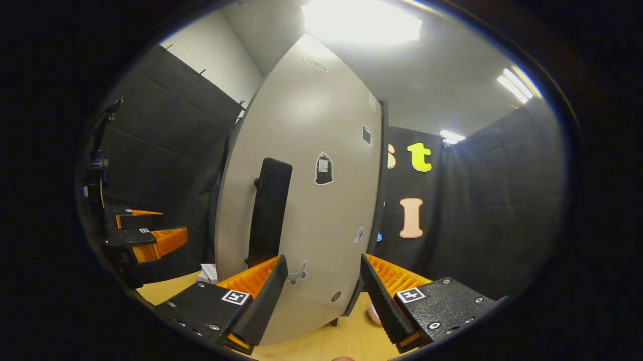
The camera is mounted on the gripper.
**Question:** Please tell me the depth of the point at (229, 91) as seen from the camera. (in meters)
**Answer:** About 0.928 m.

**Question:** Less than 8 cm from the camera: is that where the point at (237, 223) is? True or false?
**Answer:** false

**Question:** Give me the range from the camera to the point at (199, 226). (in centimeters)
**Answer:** Close to 75.5 cm.

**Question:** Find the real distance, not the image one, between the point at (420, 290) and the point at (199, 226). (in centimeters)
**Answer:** Best guess: 101.6 cm.

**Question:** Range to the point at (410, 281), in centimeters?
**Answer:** I'd estimate 8.3 cm.

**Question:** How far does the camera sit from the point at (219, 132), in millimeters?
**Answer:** Its depth is about 848 mm.

